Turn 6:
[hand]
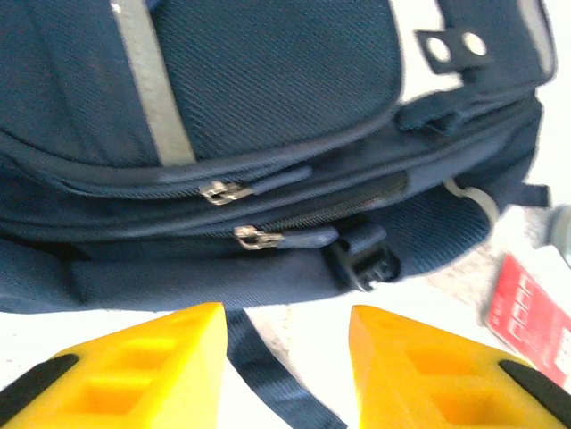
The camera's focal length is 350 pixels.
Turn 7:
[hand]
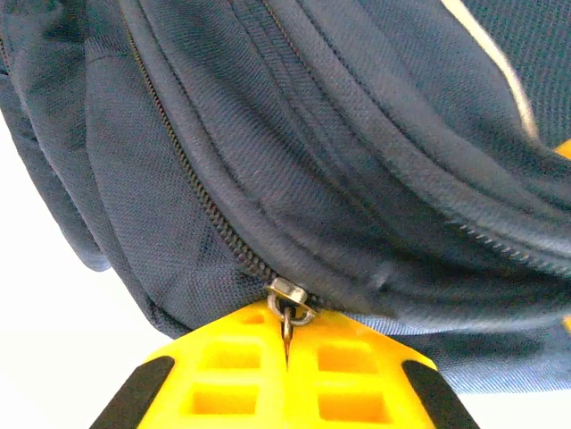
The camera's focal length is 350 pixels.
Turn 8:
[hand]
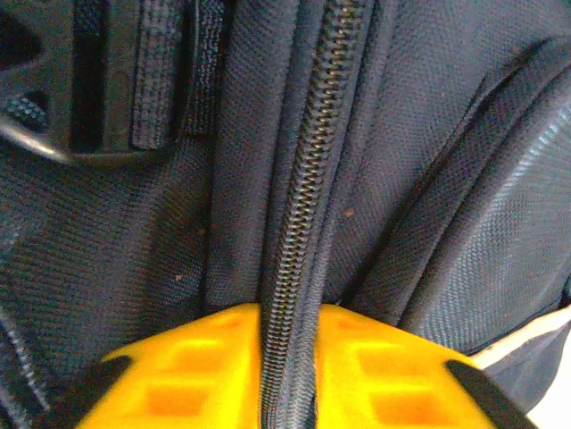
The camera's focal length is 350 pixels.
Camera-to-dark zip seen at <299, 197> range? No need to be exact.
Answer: 3 inches
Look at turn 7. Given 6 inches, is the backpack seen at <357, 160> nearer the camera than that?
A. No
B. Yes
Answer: B.
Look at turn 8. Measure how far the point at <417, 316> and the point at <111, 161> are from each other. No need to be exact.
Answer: 3 inches
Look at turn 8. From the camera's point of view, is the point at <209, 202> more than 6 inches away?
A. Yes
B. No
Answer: B.
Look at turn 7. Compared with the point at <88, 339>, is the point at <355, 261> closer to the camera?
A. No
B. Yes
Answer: B.
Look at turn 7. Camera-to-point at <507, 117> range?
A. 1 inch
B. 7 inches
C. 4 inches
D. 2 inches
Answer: C.
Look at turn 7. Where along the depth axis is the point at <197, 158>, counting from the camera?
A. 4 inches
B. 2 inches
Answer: A.
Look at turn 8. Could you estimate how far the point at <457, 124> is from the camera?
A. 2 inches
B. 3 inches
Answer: B.
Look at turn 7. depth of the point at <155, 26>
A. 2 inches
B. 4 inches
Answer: B.
